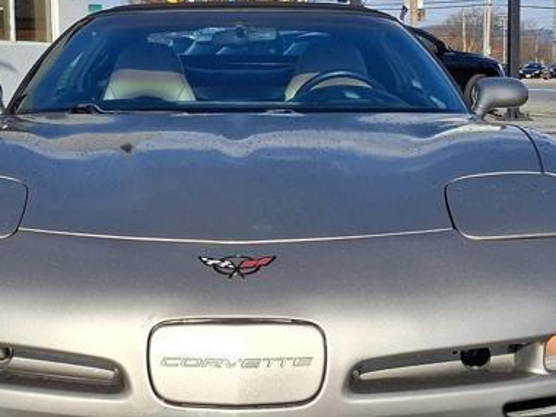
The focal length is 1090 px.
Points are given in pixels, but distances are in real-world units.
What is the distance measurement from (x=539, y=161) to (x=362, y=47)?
49.9 inches

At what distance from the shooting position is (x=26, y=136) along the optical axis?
301 cm

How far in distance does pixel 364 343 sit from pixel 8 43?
40.2 feet

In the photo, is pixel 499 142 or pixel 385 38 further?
pixel 385 38

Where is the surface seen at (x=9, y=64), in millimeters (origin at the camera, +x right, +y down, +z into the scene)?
(-3430, -1838, 13757)

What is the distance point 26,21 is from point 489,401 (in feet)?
42.8

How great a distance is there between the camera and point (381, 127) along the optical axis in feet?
10.3

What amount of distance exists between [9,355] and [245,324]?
526 millimetres

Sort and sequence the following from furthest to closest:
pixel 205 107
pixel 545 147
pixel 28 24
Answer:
pixel 28 24, pixel 205 107, pixel 545 147

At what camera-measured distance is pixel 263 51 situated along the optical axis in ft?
13.6

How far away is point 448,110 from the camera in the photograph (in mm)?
3586

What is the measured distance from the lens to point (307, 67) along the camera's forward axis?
383cm

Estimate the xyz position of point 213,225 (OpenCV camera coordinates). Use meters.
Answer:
(-0.14, 0.04, 2.44)

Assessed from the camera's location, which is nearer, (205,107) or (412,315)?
(412,315)

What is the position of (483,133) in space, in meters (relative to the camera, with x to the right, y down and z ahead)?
(0.57, -0.21, 3.06)

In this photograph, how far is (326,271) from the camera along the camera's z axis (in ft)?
7.70

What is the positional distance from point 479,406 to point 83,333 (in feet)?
2.85

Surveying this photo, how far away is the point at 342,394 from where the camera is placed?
2.30 meters

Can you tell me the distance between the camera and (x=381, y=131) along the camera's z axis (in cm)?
308

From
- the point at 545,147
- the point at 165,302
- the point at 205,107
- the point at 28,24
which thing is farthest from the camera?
the point at 28,24

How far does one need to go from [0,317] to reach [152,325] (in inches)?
13.1

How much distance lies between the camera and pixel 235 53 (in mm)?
4180

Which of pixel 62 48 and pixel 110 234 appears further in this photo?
pixel 62 48
